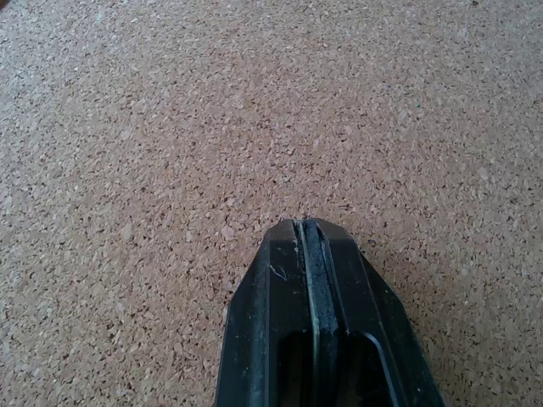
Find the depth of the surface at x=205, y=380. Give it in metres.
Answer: 0.091 metres
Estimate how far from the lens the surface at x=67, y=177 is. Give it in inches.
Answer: 4.6 inches
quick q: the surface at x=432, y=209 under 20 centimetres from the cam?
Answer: Yes
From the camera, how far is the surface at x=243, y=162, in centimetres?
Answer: 11.8 centimetres
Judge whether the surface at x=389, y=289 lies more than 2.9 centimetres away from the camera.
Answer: Yes
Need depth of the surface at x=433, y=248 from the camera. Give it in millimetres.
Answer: 104 millimetres
